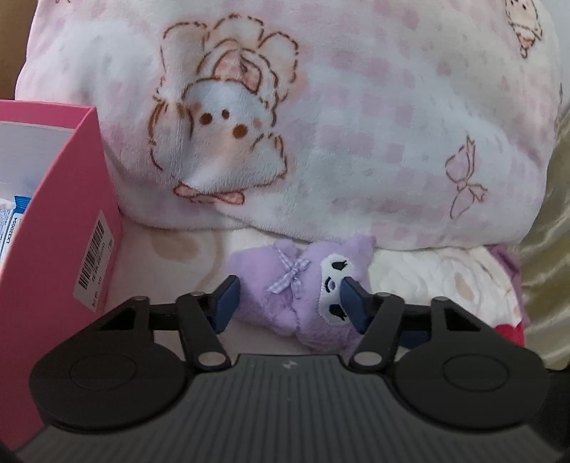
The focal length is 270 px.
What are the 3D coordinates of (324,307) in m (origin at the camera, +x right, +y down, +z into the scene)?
(0.021, 0.051, 0.151)

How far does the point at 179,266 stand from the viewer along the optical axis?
169 millimetres

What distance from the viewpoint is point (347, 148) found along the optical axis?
0.179 m

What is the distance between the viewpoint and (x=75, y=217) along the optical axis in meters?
0.089

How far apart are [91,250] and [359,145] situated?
18.0 cm

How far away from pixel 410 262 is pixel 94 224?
254mm

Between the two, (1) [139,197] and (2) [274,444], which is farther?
(1) [139,197]

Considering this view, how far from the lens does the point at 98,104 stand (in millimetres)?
122

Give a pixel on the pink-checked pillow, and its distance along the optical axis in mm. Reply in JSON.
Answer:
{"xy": [356, 125], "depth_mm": 174}

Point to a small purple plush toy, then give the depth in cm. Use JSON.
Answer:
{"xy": [299, 292], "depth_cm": 15.2}

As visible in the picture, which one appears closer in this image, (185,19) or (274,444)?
(274,444)

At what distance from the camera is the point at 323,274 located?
15.9 cm

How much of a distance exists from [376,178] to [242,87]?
0.115m

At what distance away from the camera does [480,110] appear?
0.602ft

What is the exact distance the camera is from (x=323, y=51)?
5.99 inches

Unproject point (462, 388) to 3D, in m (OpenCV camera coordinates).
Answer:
(0.040, 0.039, 0.043)

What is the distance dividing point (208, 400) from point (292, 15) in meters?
0.198

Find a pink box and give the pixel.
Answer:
(53,232)

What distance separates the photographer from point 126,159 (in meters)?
0.145

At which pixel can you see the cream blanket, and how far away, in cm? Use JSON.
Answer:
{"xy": [428, 278], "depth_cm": 23.5}

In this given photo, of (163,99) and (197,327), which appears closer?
(197,327)
